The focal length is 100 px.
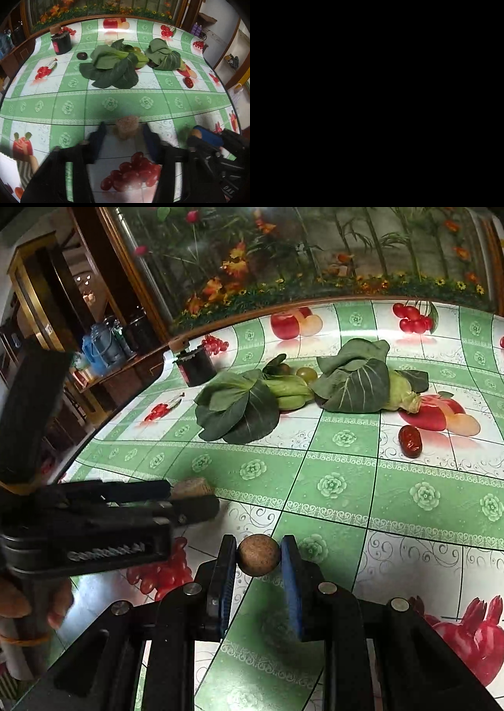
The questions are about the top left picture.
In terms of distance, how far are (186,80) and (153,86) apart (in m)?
0.096

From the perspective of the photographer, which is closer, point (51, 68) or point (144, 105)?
point (144, 105)

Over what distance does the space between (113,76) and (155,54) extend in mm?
118

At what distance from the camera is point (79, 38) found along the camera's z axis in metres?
0.256

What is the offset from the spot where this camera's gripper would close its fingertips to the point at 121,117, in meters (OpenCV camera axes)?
(-0.003, -0.012, 0.008)

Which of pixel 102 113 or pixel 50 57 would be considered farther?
pixel 50 57

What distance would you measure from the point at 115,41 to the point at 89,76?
12.7cm

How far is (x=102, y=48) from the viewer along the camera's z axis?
0.155m

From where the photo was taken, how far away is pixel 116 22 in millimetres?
247

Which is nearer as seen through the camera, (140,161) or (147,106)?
(140,161)

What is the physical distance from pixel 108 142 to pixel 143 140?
0.047m

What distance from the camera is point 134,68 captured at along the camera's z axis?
184 millimetres

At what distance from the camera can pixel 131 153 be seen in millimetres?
113

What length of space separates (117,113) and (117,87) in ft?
0.163

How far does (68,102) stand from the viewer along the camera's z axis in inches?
5.52

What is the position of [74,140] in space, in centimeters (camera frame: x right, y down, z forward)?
(-6.8, 5.3, 11.3)

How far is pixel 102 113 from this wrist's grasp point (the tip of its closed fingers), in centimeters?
3.7

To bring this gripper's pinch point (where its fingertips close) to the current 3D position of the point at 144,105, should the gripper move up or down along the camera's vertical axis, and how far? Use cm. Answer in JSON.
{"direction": "up", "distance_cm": 2.8}

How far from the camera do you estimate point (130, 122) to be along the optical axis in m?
0.119

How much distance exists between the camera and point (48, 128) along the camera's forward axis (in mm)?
113

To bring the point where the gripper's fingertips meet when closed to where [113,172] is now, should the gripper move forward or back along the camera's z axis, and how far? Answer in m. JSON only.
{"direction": "back", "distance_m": 0.032}

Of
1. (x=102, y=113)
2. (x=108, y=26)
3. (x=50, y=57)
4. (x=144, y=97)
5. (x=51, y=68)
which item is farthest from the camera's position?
(x=108, y=26)

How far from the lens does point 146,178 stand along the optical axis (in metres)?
0.096

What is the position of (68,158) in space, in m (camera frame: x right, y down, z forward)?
(-0.051, 0.051, 0.066)

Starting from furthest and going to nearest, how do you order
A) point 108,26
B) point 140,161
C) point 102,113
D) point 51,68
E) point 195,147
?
point 108,26 > point 51,68 > point 102,113 > point 140,161 > point 195,147

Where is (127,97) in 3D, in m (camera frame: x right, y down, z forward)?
(0.007, -0.008, 0.158)

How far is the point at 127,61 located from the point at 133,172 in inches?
6.81
